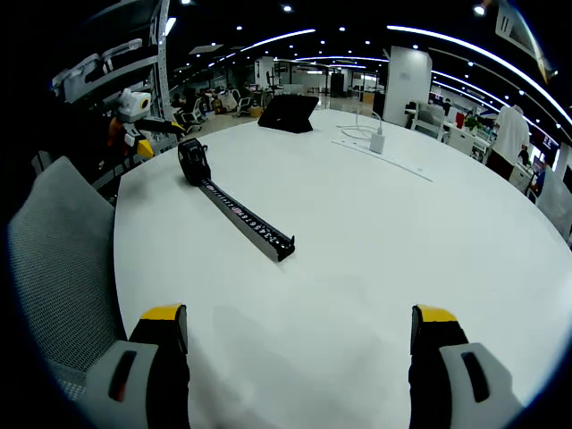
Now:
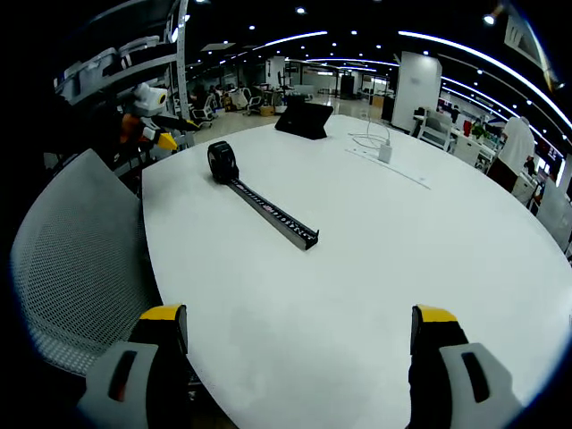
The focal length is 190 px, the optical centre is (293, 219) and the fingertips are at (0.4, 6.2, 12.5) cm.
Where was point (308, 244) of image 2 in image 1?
[281, 254]
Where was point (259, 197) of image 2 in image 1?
[229, 198]
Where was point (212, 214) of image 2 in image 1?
[177, 220]
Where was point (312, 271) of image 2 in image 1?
[286, 283]
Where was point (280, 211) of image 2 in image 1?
[250, 213]
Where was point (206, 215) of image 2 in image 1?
[172, 221]
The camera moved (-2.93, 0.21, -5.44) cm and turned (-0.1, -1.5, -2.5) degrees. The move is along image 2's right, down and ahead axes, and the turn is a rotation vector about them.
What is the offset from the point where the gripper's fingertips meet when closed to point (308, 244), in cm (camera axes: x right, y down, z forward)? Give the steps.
Match in image 1: (281, 254)
Lens distortion: small
With the camera's turn undone = (281, 254) rotated by (0.1, 1.5, 2.5) degrees = (284, 253)
Parallax in x = 284 - 308 = -24 px
Pixels from centre = 284 - 293 = -9 px
Depth = (focal length * move right - pixels from centre * move ahead) / parallax = (190 * (-2.93) - (-9) * (-5.44)) / (-24) = (-556.7 - 48.96) / (-24) = -605.66 / (-24) = 25.2 cm
Right of the camera = (x - centre x) * depth / focal length = (308 - 293) * 25.2 / 190 = 2.0 cm
Down from the camera = (y - centre y) * depth / focal length = (244 - 219) * 25.2 / 190 = 3.3 cm
From the fingertips = (right, down, depth) - fingertips = (2.0, 3.3, 25.2) - (0.4, 6.2, 12.5) = (1.6, -2.9, 12.7) cm
If I closed now, would that point be between the fingertips? no
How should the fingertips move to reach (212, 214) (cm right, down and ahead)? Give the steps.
Match in image 1: (177, 220)
Lens distortion: too large to triangulate
Depth ~ 31.8 cm
Right of the camera ~ -14.5 cm
Down from the camera ~ -0.8 cm
From the fingertips = (right, down, depth) - fingertips = (-14.5, -0.8, 31.8) - (0.4, 6.2, 12.5) = (-14.9, -7.0, 19.3) cm
If I closed now, would that point be between the fingertips? no
